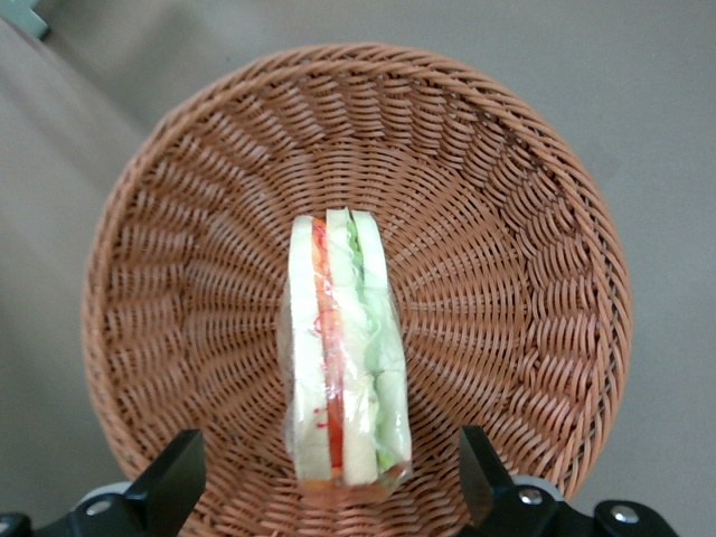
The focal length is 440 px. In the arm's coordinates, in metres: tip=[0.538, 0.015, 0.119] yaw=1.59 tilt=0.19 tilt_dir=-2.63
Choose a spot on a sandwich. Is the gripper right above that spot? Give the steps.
Sandwich: at (341, 358)
Spot straight below the gripper: (332, 407)
Error right in the image ≈ 0.001 m
Error up in the image ≈ 0.017 m
Image right, in the arm's axes = (cos(yaw), sin(yaw)) = (cos(1.59), sin(1.59)) = (-0.019, 1.000)
Image up, in the arm's axes = (-sin(yaw), cos(yaw)) = (-1.000, -0.019)
Move = error right · image right + error up · image up = 0.001 · (-0.019, 1.000) + 0.017 · (-1.000, -0.019) = (-0.017, 0.001) m
Target = tip + move = (0.538, 0.015) + (-0.017, 0.001) = (0.521, 0.016) m
Length of the move = √((-0.017)² + 0.001²) = 0.017 m
Lined up (within 0.02 m)? 0.017 < 0.02, so yes
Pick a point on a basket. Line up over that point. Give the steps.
Basket: at (526, 224)
Spot straight below the gripper: (332, 407)
Error right in the image ≈ 0.101 m
Error up in the image ≈ 0.081 m
Image right, in the arm's axes = (cos(yaw), sin(yaw)) = (cos(1.59), sin(1.59)) = (-0.019, 1.000)
Image up, in the arm's axes = (-sin(yaw), cos(yaw)) = (-1.000, -0.019)
Move = error right · image right + error up · image up = 0.101 · (-0.019, 1.000) + 0.081 · (-1.000, -0.019) = (-0.083, 0.099) m
Target = tip + move = (0.538, 0.015) + (-0.083, 0.099) = (0.455, 0.114) m
Length of the move = √((-0.083)² + 0.099²) = 0.129 m
Lined up already (within 0.02 m)? 0.129 ≥ 0.02, so no
